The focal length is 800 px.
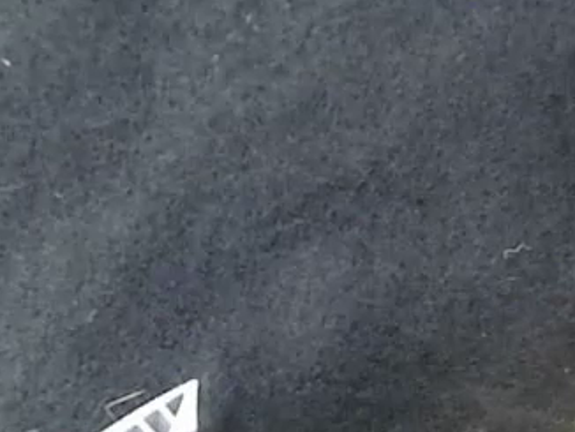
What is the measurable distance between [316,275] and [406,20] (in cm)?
4.1

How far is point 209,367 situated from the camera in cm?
12.4

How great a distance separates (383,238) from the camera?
0.12m

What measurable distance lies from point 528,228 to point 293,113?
40mm

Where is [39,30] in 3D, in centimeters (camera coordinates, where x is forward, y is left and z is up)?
(12.1, 3.7, 2.8)

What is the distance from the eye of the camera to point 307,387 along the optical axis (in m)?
0.12

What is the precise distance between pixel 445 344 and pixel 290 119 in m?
0.04

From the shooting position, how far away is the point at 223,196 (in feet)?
0.41

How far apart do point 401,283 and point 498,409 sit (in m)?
0.03

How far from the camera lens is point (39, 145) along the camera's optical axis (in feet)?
0.40

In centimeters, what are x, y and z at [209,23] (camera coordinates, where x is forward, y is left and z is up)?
(12.3, 1.2, 2.9)

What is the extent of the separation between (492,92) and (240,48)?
3.9cm

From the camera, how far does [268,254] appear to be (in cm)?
12.4

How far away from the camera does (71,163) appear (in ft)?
0.40

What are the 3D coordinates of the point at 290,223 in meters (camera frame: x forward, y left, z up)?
(0.124, 0.000, -0.001)

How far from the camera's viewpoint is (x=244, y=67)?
124 mm

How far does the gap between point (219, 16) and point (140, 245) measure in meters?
0.04

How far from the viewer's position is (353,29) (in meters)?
0.12
